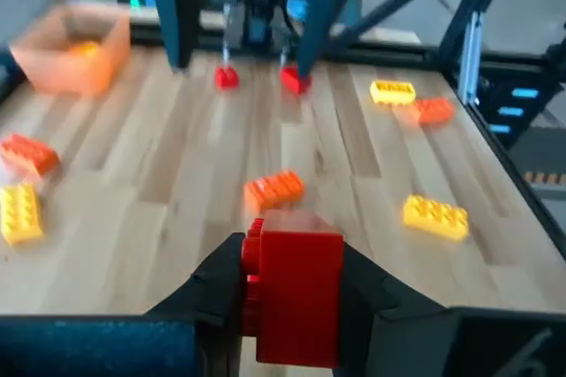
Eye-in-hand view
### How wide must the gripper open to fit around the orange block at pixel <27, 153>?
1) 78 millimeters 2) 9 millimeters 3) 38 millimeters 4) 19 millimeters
3)

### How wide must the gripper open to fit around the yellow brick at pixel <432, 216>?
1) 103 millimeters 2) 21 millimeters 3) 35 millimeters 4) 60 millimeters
3)

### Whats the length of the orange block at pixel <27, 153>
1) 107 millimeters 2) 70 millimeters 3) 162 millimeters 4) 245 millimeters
2)

